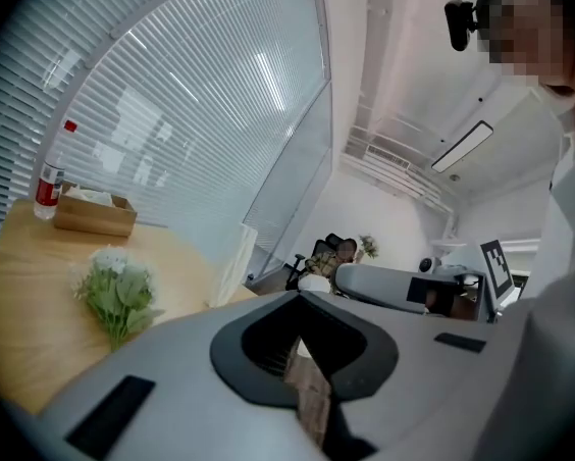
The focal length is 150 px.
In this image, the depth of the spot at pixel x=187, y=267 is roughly 43 cm.
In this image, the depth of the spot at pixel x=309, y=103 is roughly 104 cm.
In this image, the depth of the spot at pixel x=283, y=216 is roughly 187 cm.
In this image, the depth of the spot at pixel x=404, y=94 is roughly 141 cm.
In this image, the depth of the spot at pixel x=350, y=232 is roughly 318 cm.
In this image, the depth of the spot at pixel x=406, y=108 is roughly 161 cm.
